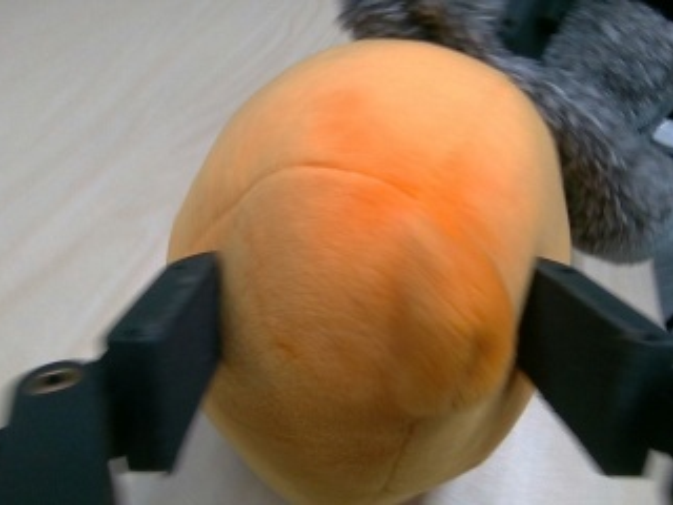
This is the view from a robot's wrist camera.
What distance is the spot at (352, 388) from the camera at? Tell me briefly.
Close to 7.9 cm.
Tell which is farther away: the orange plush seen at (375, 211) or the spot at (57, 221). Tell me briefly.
The more distant is the spot at (57, 221).
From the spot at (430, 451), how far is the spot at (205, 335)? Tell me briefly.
4.7 cm or so.
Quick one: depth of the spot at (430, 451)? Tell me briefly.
About 8.5 cm.
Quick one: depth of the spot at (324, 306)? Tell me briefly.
That's 7.8 cm.
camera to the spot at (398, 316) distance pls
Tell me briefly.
Somewhere near 7.6 cm.
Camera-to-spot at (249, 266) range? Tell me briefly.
Looks like 8.5 cm.
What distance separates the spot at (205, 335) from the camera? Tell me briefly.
It's roughly 8.2 cm from the lens.
